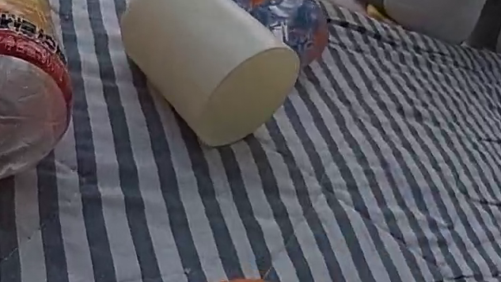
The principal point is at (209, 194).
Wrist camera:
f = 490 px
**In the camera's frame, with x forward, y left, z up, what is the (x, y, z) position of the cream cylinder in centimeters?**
24.4, 0.2, 7.5

